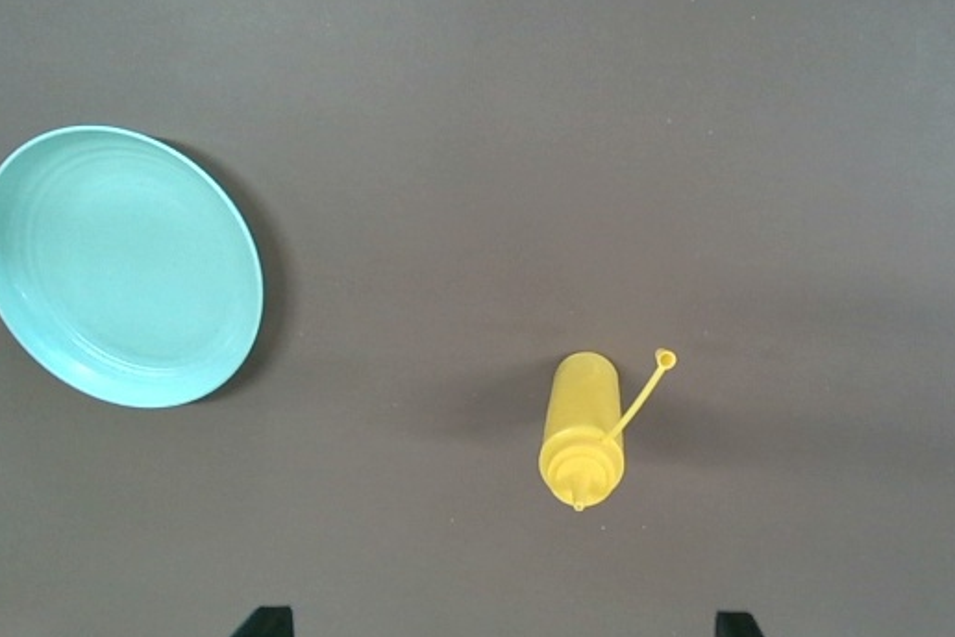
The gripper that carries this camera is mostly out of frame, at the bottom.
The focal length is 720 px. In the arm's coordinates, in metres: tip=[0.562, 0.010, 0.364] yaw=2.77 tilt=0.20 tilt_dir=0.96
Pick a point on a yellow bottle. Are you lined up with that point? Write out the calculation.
Yellow bottle: pixel (580, 463)
Spot straight below the gripper: (561, 294)
Gap right in the image ≈ 0.015 m
Gap up in the image ≈ -0.057 m
Image right, in the arm's axes = (cos(yaw), sin(yaw)) = (cos(2.77), sin(2.77)) = (-0.932, 0.363)
Image up, in the arm's axes = (-sin(yaw), cos(yaw)) = (-0.363, -0.932)
Move = gap right × image right + gap up × image up = 0.015 × (-0.932, 0.363) + (-0.057) × (-0.363, -0.932) = (0.007, 0.059) m
Target = tip + move = (0.562, 0.010) + (0.007, 0.059) = (0.569, 0.069) m
Distance to move = √(0.007² + 0.059²) = 0.059 m
Lined up (within 0.02 m)? 0.059 ≥ 0.02, so no
